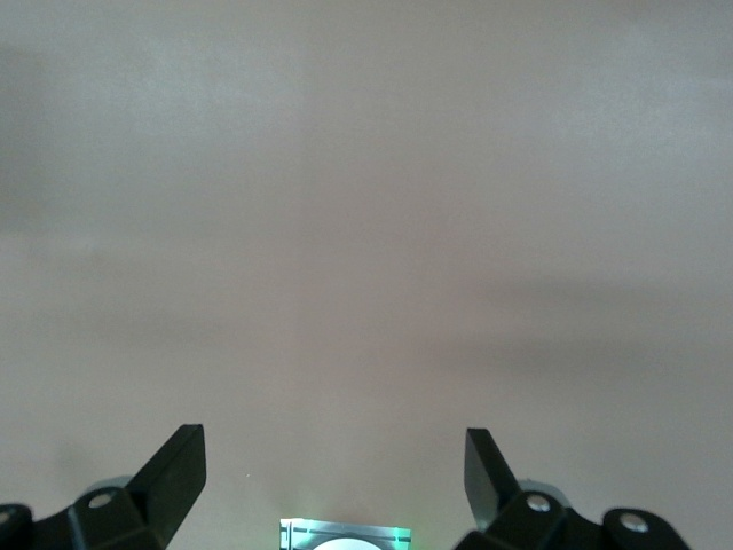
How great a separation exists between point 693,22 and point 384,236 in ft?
1.352

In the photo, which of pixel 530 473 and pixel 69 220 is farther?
pixel 530 473

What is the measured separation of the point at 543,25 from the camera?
48.7 centimetres

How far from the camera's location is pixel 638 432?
23.99 inches

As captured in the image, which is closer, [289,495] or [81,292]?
[81,292]

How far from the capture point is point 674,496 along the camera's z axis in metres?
0.632

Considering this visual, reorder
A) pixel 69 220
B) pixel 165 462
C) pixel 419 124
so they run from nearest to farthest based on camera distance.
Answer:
pixel 165 462, pixel 419 124, pixel 69 220

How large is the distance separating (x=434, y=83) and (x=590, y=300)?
1.092 ft

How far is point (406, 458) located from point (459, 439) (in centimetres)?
8.3

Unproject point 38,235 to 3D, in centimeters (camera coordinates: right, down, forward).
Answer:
(-43.2, -5.4, 57.2)

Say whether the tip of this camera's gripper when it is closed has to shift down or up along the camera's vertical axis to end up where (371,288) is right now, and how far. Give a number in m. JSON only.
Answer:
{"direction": "up", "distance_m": 0.045}

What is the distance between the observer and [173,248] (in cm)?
56.9

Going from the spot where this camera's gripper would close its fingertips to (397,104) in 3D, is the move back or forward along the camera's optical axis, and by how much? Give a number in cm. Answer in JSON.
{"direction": "forward", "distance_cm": 35.1}

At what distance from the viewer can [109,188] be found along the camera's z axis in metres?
0.553

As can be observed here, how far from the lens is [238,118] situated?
526 millimetres

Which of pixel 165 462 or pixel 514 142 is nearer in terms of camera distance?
pixel 165 462

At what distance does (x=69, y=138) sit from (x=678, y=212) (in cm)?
75.0

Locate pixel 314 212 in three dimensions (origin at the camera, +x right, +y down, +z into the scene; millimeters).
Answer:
(-68, -80, 550)

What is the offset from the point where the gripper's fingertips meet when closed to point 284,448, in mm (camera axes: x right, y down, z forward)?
(-112, 189, 476)

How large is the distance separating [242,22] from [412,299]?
384 mm

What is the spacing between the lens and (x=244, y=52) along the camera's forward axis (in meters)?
0.507

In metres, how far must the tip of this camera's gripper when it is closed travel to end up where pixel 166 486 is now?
0.062

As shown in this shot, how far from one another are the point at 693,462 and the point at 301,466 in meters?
0.556

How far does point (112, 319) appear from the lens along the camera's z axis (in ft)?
1.964

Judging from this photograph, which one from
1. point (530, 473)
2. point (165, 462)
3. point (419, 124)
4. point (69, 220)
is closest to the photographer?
point (165, 462)

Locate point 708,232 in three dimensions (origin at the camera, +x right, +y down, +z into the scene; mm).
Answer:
(415, -55, 537)

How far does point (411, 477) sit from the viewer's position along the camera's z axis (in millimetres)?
643
